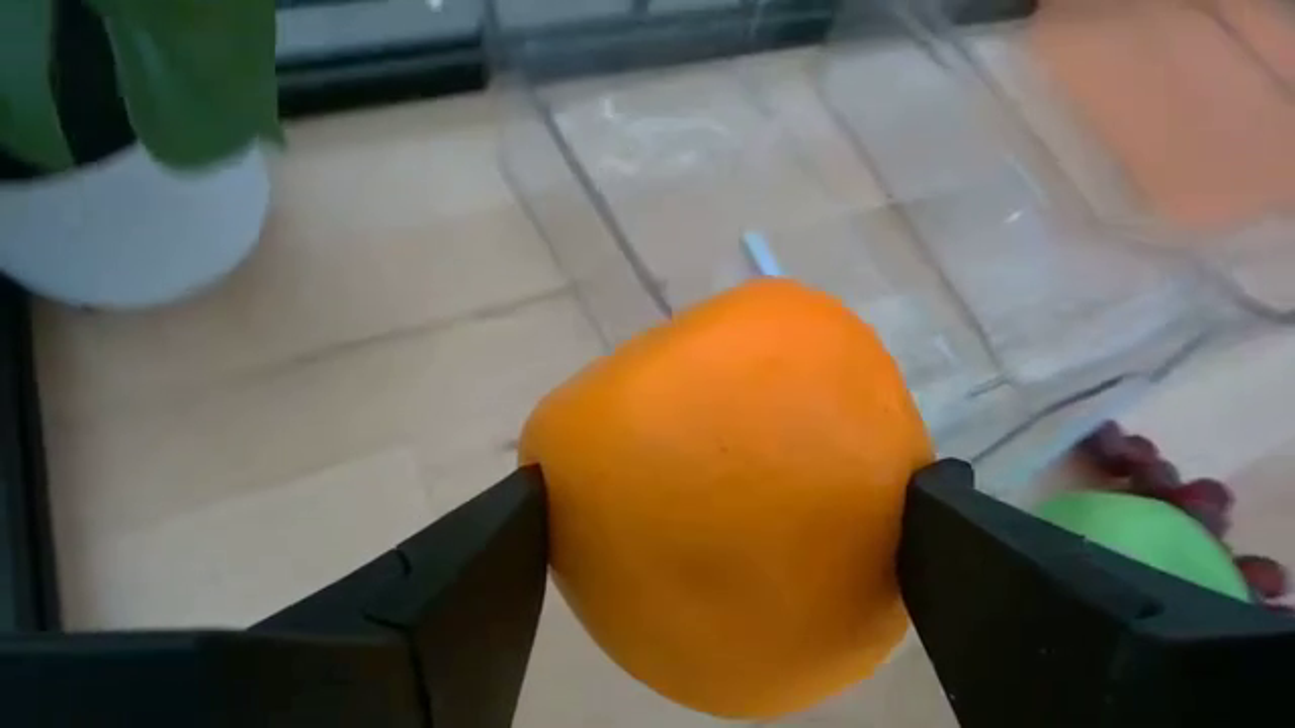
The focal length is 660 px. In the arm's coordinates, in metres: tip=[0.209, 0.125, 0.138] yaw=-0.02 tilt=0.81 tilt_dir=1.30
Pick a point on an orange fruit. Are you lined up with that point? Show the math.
Orange fruit: at (721, 496)
Spot straight below the gripper: (713, 485)
Error right in the picture ≈ -0.005 m
Error up in the picture ≈ -0.007 m
Picture right, in the arm's axes = (cos(yaw), sin(yaw)) = (cos(-0.02), sin(-0.02)) = (1.000, -0.020)
Picture up, in the arm's axes = (-sin(yaw), cos(yaw)) = (0.020, 1.000)
Move = error right × picture right + error up × picture up = -0.005 × (1.000, -0.020) + (-0.007) × (0.020, 1.000) = (-0.005, -0.007) m
New position = tip + move = (0.209, 0.125) + (-0.005, -0.007) = (0.204, 0.118) m
Distance to move = √((-0.005)² + (-0.007)²) = 0.009 m
Lined up (within 0.02 m)? 0.009 < 0.02, so yes
